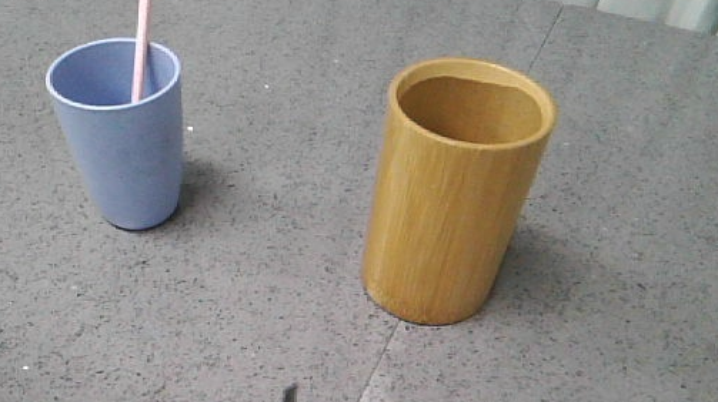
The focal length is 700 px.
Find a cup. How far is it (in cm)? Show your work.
Location: (468, 123)
Edge pixels: (393, 313), (488, 61)
Span in pixels = √((488 - 393)² + (313 - 61)²) = 269 px
True span ≈ 14.9 cm
Depth = focal length × true span / span in pixels = 700 × 14.9 / 269 = 38.8 cm
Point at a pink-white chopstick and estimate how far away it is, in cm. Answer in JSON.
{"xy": [142, 34], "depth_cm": 43.3}
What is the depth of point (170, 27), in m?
0.670
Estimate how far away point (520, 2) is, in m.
0.699
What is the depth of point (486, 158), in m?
0.329
